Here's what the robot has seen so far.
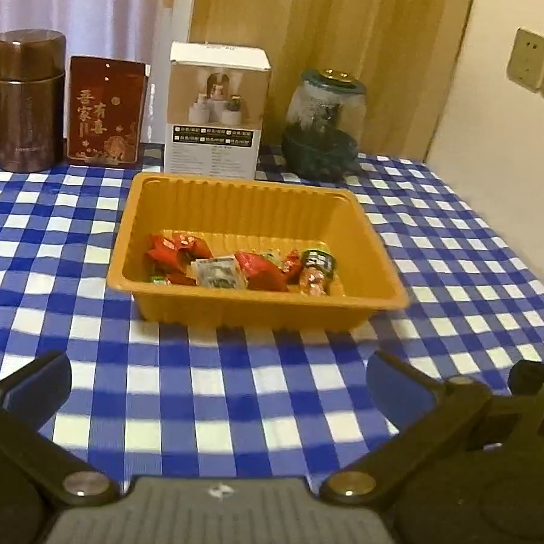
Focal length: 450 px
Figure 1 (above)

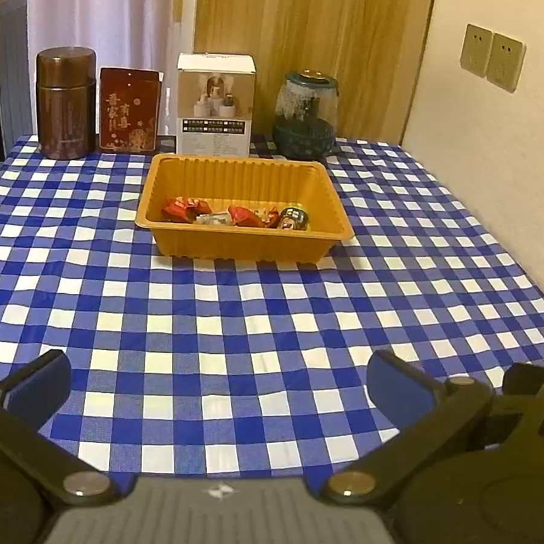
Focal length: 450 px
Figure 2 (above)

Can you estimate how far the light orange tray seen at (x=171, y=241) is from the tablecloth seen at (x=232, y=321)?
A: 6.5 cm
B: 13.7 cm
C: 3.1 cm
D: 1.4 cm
B
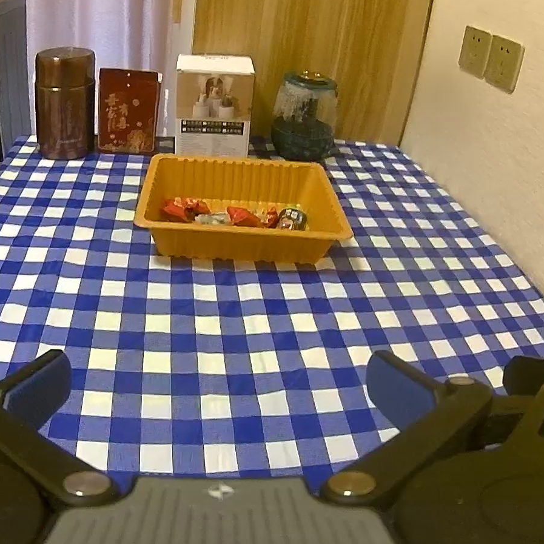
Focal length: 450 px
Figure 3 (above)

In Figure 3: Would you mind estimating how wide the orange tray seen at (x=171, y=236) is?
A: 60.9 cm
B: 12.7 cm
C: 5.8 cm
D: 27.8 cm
D
